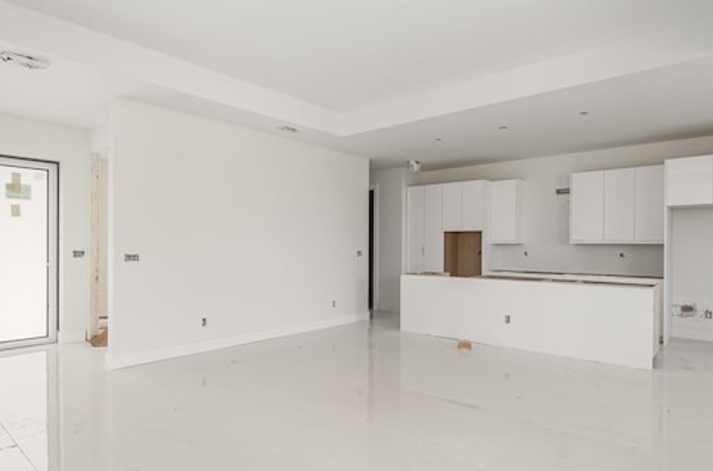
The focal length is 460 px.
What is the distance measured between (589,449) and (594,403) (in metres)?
0.98

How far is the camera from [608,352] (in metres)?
5.08

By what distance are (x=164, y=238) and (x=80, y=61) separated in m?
1.97

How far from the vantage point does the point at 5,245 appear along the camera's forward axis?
5392 mm

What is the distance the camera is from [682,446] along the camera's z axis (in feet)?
9.71

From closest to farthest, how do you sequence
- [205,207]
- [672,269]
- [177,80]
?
[177,80] → [205,207] → [672,269]

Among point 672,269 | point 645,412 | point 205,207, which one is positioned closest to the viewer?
point 645,412

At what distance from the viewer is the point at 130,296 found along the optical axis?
4711 millimetres

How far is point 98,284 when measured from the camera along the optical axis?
6130 mm

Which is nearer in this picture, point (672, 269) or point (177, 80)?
point (177, 80)

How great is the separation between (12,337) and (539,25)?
6621 mm

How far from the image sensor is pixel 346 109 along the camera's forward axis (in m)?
6.11

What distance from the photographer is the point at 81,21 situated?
11.9 ft

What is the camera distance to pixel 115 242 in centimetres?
460

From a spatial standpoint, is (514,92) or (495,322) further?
(495,322)

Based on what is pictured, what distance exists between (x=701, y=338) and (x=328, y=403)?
5499 mm

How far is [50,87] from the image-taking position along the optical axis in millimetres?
4338

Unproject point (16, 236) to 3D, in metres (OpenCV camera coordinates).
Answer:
(-4.25, 0.02, 5.50)

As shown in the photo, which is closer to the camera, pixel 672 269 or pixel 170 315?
pixel 170 315

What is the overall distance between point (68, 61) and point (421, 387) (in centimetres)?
405

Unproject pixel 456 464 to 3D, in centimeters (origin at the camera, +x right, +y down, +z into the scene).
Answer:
(56, 130, 262)

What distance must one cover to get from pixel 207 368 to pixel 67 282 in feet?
8.91

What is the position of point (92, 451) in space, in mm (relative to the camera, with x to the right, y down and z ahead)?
(-1613, 1314, 2687)
